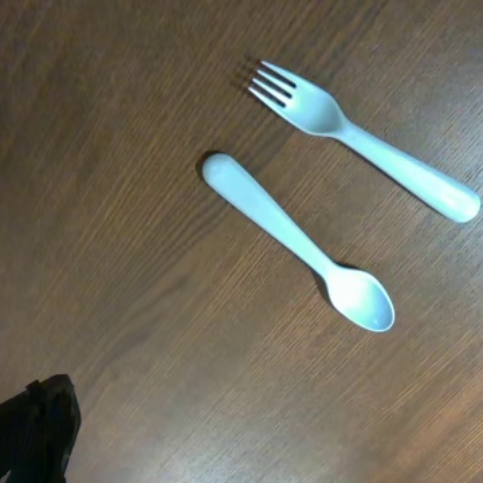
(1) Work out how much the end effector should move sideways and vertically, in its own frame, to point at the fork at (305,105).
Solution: 0.9 centimeters right and 3.8 centimeters up
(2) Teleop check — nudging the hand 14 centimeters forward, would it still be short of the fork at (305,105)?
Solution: Yes
